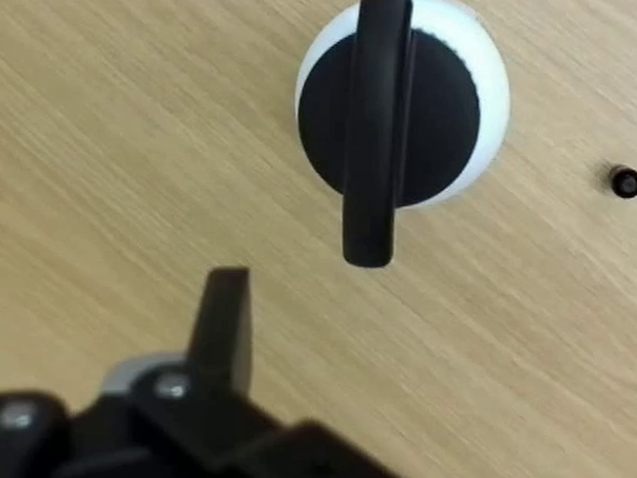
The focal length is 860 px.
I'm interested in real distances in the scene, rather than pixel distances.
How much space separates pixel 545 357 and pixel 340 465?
20.13 inches

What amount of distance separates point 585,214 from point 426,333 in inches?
5.19

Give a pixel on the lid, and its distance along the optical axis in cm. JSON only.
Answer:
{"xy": [625, 180], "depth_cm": 51.9}

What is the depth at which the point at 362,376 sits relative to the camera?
609 mm

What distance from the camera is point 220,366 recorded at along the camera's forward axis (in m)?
0.125

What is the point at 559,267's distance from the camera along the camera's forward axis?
56.2 cm

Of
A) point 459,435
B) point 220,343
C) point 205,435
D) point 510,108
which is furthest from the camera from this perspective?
point 459,435

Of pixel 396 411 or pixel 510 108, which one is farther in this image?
pixel 396 411

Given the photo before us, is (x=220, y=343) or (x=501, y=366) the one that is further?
(x=501, y=366)

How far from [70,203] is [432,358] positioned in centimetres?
27.8

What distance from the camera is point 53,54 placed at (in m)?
0.590

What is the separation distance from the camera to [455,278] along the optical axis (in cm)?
57.7

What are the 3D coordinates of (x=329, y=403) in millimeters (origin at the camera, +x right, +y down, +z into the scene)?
(7, 116, 619)

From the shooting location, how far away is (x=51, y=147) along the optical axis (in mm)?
608

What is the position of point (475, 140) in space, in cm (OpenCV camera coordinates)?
(5.7, -3.6, 31.6)

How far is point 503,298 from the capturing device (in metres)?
0.574

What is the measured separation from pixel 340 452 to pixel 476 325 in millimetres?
500

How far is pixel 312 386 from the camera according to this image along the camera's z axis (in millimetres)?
618
